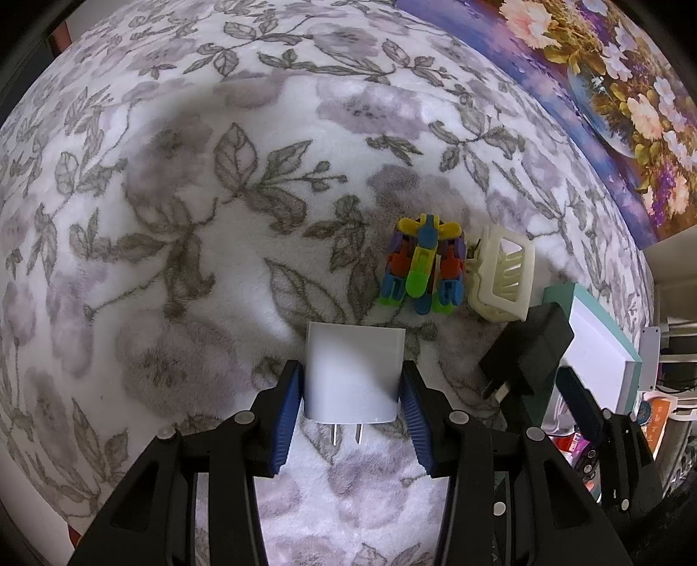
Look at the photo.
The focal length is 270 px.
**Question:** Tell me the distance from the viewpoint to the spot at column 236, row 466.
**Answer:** roughly 54 millimetres

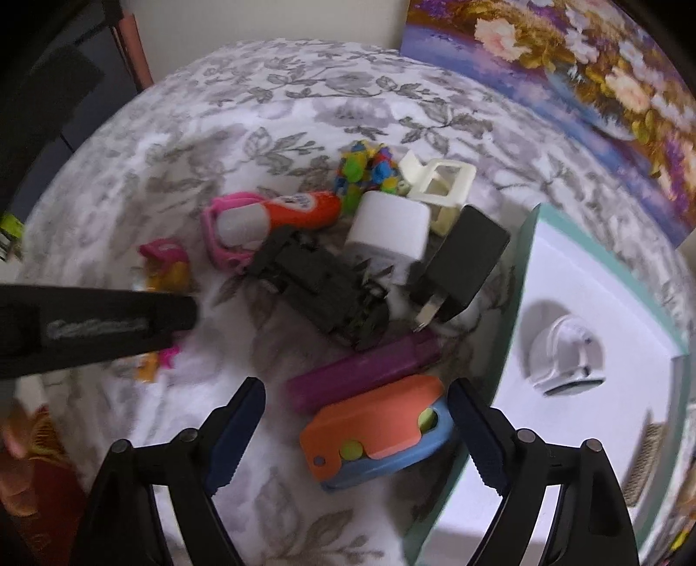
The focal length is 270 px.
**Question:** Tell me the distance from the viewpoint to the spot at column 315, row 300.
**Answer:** roughly 124 millimetres

